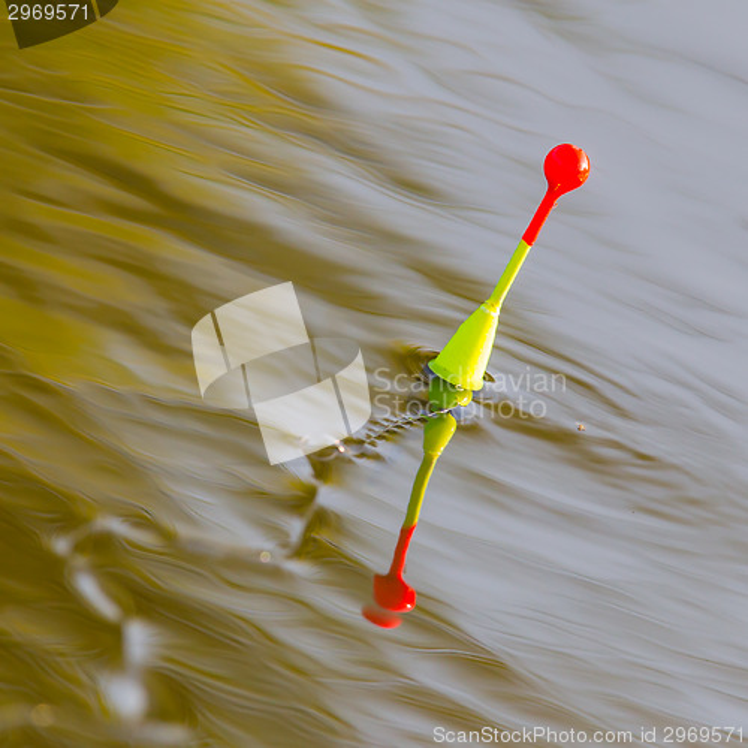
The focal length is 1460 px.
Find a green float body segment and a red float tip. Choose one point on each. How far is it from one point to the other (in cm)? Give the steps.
Green float body segment: at (477, 334), depth ≈ 34.3 cm
Red float tip: at (558, 183), depth ≈ 32.8 cm
Gap in the image plane ≈ 3.7 cm
Depth gap = 34.3 - 32.8 = 1.5 cm
Total distance = √(gap in the image plane² + depth gap²) = √(3.7² + 1.5²) = 4.0 cm
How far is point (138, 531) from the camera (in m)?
0.294
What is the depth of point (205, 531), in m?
0.299
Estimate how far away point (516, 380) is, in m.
0.361
